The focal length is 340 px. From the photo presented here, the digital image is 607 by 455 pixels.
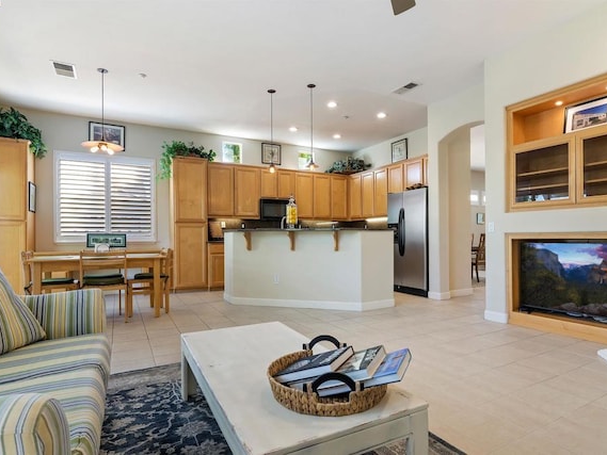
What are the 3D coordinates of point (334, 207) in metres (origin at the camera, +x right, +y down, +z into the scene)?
(0.72, -0.46, 7.86)

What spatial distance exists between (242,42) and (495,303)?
401 centimetres

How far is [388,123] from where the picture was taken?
6288 millimetres

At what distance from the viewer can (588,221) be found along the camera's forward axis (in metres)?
3.13

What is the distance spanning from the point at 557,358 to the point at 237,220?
5723 millimetres

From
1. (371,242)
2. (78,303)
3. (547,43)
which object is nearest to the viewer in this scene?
(78,303)

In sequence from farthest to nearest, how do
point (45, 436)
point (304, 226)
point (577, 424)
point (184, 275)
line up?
point (304, 226)
point (184, 275)
point (577, 424)
point (45, 436)

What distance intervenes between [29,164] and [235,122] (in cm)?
319

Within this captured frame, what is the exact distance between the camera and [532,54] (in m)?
3.54

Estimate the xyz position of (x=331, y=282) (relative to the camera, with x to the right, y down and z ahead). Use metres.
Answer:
(0.38, 0.76, 4.67)

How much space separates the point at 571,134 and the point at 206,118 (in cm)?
524

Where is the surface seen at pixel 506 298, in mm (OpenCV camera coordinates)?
(2270, 801, 3785)

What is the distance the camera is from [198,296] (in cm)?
576

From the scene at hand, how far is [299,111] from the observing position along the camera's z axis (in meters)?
5.68

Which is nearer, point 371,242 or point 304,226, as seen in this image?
point 371,242

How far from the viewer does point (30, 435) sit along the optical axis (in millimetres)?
667

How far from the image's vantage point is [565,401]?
196cm

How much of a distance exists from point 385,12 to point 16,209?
5.48 meters

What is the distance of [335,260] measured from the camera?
15.2 feet

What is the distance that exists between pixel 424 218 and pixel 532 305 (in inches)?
85.1

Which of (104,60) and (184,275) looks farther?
(184,275)

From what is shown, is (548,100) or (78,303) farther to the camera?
(548,100)

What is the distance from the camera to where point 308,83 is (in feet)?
15.2
